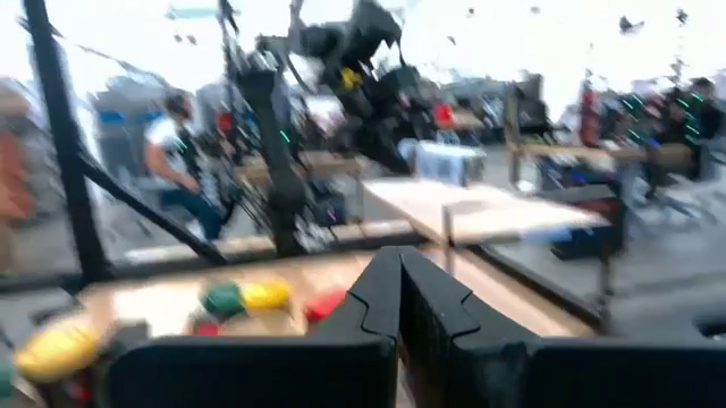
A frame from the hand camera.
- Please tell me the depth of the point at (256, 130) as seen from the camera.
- Approx. 74 cm
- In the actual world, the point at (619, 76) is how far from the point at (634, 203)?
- Approx. 113 cm
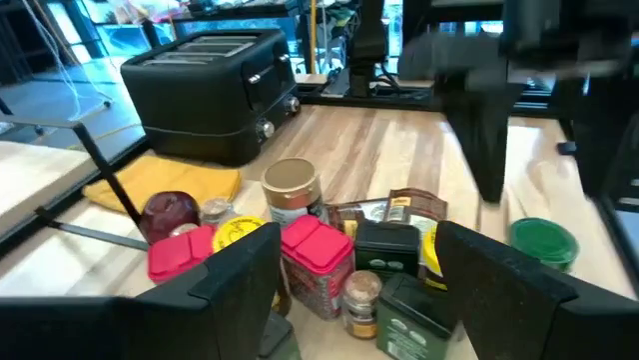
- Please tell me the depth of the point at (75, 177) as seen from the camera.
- Approx. 31 cm
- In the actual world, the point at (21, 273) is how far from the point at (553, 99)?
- Approx. 85 cm
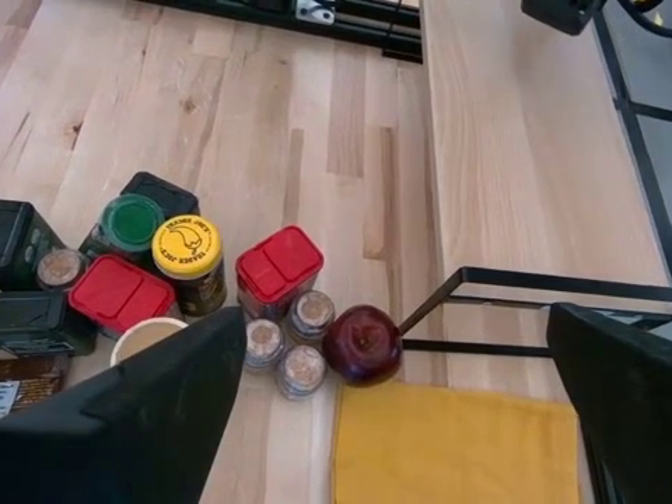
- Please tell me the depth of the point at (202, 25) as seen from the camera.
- Approx. 57 cm
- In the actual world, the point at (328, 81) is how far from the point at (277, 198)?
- Approx. 18 cm
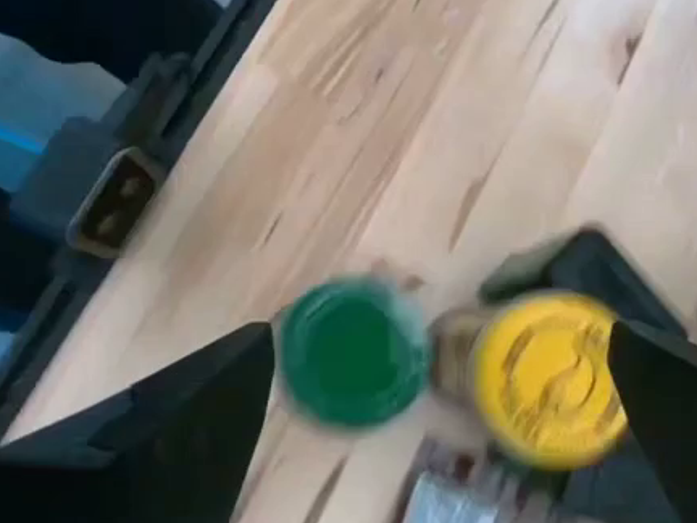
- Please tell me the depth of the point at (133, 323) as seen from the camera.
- Approx. 24 cm
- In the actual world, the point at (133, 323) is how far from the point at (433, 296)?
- Approx. 14 cm
